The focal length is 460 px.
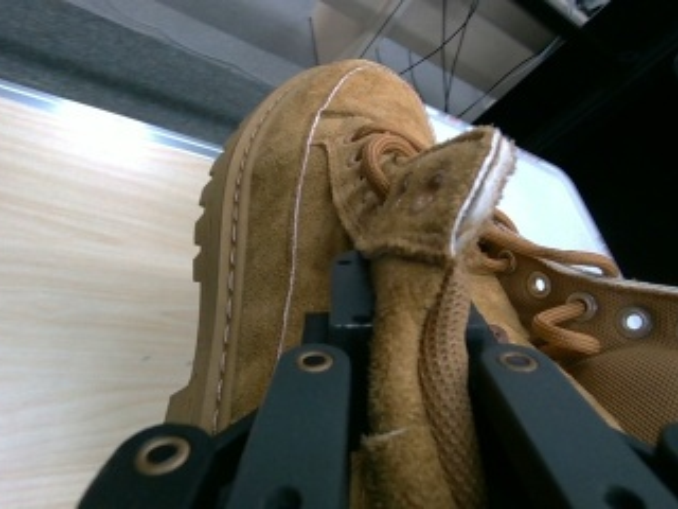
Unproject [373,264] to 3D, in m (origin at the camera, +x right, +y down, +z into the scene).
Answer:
(0.007, 0.002, 0.096)

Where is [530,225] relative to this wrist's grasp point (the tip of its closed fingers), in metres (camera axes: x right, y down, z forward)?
(0.145, -0.031, 0.260)

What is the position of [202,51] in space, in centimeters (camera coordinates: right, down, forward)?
(-44.8, -66.5, 151.4)

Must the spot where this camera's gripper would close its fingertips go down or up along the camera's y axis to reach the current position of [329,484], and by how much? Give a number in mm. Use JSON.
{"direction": "down", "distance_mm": 17}

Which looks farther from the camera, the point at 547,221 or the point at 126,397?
the point at 547,221

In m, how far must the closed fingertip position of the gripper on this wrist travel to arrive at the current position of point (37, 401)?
0.269

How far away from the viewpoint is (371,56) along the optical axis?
64.15 inches

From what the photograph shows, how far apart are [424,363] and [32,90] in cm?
134.2

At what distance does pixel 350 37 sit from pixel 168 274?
1.531m

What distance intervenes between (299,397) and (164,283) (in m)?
0.326

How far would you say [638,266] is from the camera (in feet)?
3.831

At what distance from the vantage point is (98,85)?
3.993ft

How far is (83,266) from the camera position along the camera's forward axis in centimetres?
33.5

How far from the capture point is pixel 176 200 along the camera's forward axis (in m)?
0.408

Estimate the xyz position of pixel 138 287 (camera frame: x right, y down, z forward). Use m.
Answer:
(-0.151, 0.025, 0.350)

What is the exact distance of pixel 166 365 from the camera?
33.1 centimetres

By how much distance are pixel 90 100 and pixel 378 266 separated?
52.14 inches

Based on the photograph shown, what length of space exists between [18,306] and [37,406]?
0.218ft

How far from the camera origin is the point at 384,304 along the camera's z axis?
0.276 feet

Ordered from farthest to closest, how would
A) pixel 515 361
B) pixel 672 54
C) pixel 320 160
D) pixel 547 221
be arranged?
1. pixel 672 54
2. pixel 547 221
3. pixel 320 160
4. pixel 515 361

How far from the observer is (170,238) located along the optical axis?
1.266ft

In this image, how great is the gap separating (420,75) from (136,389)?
1.607 meters

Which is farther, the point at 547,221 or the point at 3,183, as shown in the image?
the point at 547,221

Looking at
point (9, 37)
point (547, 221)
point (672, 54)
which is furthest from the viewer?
point (9, 37)

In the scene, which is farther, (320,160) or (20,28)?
(20,28)

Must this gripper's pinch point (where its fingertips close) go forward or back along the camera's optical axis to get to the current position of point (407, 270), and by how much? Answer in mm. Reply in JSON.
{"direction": "back", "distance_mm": 27}

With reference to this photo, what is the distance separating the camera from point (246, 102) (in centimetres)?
150.8
